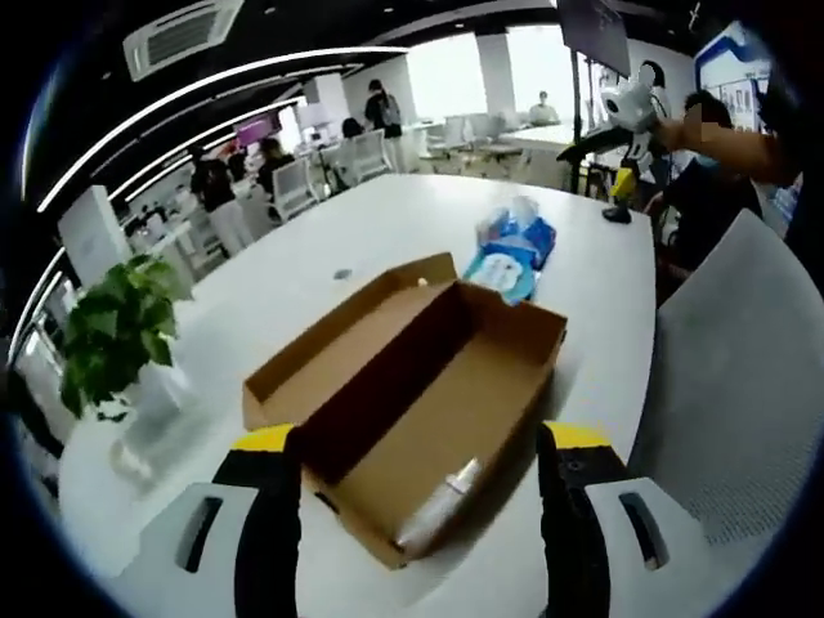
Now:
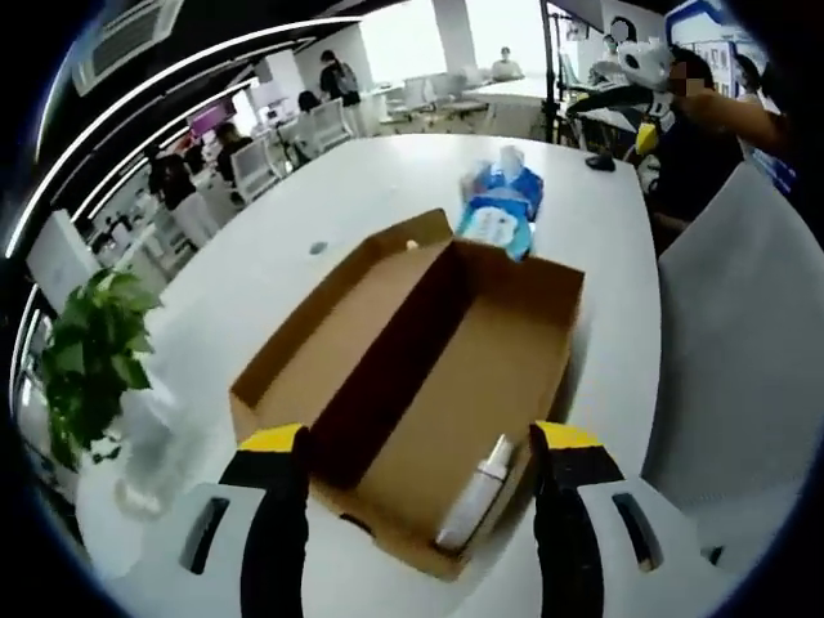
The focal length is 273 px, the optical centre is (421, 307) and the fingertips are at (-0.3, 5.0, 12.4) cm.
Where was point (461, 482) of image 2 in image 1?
[429, 492]
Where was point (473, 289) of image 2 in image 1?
[475, 326]
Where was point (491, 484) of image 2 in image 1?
[454, 498]
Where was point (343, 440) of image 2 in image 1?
[334, 439]
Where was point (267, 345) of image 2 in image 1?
[280, 354]
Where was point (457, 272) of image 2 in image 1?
[459, 310]
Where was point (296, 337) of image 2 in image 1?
[309, 350]
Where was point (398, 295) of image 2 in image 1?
[401, 323]
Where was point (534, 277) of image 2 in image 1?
[523, 320]
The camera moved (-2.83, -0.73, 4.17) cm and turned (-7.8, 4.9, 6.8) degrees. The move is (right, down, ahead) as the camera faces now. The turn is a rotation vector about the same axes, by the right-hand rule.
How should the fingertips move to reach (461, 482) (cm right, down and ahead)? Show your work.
Match in image 1: (429, 492)
Lens distortion: too large to triangulate
Estimated depth ~ 21.9 cm
Right of the camera ~ 3.8 cm
Down from the camera ~ 16.6 cm
From the fingertips = (right, down, depth) - fingertips = (3.8, 16.6, 21.9) - (-0.3, 5.0, 12.4) = (4.1, 11.6, 9.5) cm
Between the fingers? no
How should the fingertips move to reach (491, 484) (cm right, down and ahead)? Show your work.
Match in image 1: (454, 498)
Lens distortion: large, but it mostly cancels out here
Without the rotation = (454, 498) rotated by (7.8, -4.9, -6.8) degrees = (447, 442)
Parallax in x = 447 - 491 = -44 px
Pixels from centre = 447 - 421 = 26 px
Depth = (focal length * move right - pixels from centre * move ahead) / parallax = (273 * (-2.83) - 26 * 4.17) / (-44) = (-772.59 - 108.42) / (-44) = -881.01 / (-44) = 20.0 cm
Right of the camera ~ 6.2 cm
Down from the camera ~ 15.8 cm
From the fingertips = (right, down, depth) - fingertips = (6.2, 15.8, 20.0) - (-0.3, 5.0, 12.4) = (6.5, 10.8, 7.6) cm
Between the fingers? no
